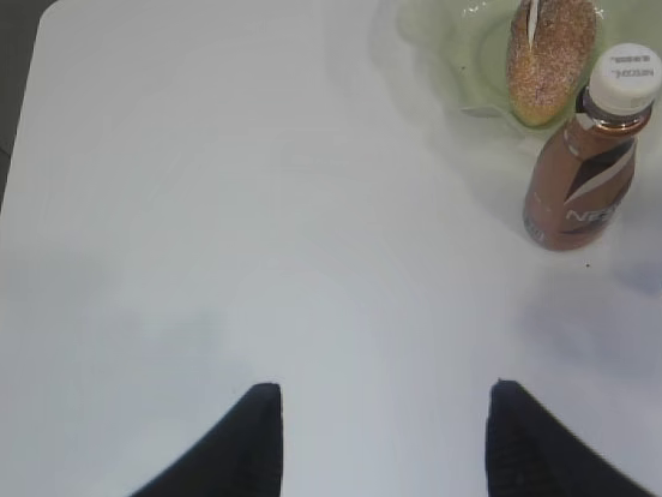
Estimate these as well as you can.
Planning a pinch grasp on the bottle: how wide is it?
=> Approximately 5.0cm
